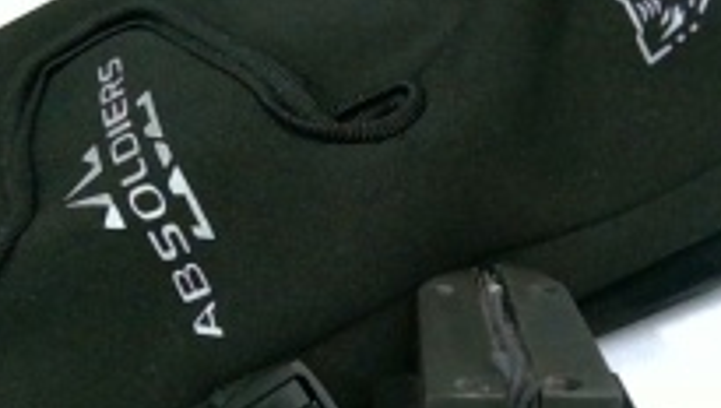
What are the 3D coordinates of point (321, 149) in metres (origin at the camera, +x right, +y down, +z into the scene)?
(-0.005, -0.008, 0.113)

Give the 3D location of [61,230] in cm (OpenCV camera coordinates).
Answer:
(-5.0, 0.5, 13.2)

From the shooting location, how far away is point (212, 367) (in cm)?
10.7

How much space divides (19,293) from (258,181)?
0.125 ft

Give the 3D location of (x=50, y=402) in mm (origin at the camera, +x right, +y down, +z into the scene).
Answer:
(-43, 28, 109)

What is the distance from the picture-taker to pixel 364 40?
139 millimetres

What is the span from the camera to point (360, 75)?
0.133m

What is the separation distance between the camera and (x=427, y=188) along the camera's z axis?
112mm

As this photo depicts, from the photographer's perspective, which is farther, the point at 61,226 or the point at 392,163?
the point at 61,226

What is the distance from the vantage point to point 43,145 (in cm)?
14.2

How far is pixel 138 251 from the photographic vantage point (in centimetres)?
12.9

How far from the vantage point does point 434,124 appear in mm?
114

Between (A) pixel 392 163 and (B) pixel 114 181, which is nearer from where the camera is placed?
(A) pixel 392 163

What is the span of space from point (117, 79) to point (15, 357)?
0.159 feet

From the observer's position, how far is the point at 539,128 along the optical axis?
121mm

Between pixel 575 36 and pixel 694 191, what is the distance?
0.106ft

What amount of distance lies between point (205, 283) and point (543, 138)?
0.056 meters

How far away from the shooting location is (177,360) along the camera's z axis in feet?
0.354

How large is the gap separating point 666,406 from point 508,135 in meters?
0.055

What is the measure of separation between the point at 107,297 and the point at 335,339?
0.034 meters
